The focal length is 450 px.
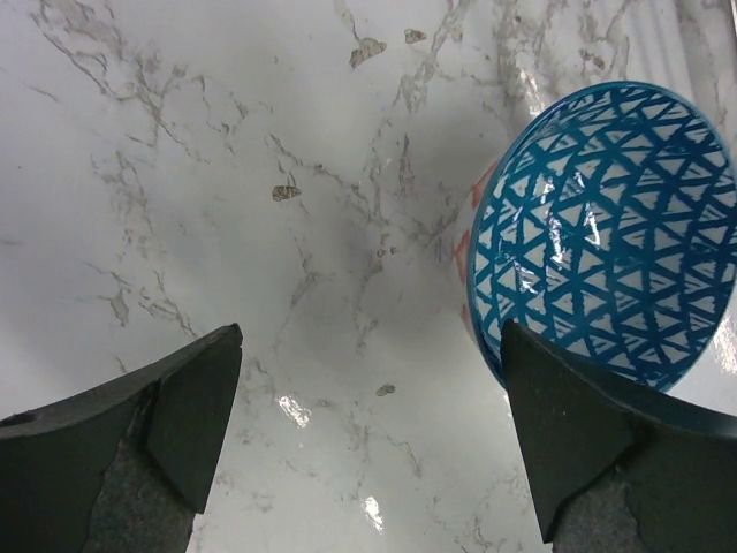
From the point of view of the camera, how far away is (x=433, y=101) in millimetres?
183

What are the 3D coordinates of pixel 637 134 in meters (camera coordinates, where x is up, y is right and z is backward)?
(0.053, 0.097, -0.166)

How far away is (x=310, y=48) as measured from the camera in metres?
0.17

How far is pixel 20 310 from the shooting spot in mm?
151

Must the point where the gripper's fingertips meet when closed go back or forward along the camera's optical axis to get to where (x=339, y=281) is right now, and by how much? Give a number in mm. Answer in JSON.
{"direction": "forward", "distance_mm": 35}

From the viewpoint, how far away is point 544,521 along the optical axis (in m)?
0.11

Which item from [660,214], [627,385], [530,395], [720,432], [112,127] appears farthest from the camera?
[660,214]

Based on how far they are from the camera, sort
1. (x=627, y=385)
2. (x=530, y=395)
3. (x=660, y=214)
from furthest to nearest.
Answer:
(x=660, y=214) > (x=530, y=395) > (x=627, y=385)

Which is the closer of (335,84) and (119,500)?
(119,500)

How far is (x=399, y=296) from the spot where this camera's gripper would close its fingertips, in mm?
47

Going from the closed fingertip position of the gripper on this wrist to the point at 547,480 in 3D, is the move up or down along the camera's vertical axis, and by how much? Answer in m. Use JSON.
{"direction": "down", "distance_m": 0.031}

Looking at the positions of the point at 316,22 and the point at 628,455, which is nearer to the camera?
the point at 628,455

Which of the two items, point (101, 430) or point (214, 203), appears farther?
point (214, 203)

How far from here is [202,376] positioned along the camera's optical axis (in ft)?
0.38

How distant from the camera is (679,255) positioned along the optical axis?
184mm

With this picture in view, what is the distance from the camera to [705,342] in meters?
0.17

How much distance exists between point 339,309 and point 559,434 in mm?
104

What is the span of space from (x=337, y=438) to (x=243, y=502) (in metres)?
0.05

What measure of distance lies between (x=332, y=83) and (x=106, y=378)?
137 millimetres

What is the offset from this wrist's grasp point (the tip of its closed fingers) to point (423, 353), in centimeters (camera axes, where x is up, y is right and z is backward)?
(-1.5, 2.3, -5.3)

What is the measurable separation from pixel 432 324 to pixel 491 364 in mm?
58

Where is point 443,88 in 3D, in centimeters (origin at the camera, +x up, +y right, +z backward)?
(7.7, 2.8, -18.4)

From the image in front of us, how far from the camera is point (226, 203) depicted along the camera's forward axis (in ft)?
0.54

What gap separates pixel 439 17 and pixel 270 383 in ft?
0.53

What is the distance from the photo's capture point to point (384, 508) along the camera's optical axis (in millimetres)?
210

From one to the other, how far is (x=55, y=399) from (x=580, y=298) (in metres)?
0.21

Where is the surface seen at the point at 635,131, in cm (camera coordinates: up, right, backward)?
(5.4, 9.6, -16.6)
